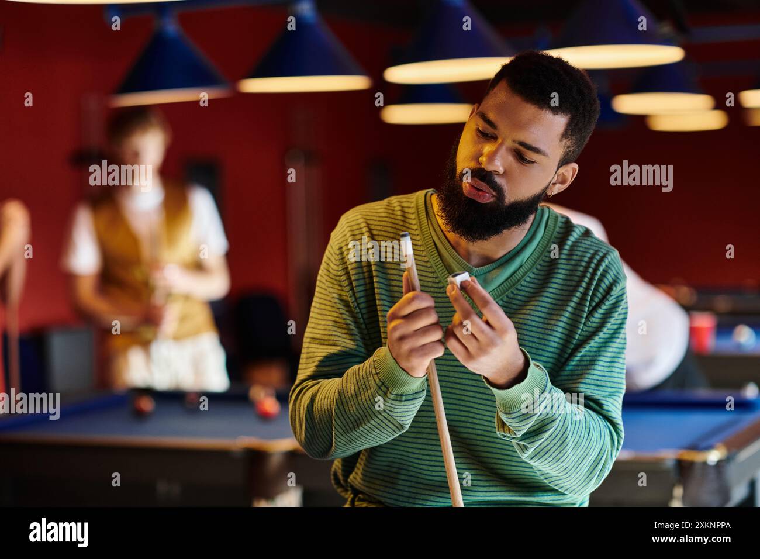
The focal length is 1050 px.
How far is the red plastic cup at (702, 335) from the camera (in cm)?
527.3
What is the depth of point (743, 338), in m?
5.559
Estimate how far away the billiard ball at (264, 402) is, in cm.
333.0
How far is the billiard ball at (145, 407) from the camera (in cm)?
340.0
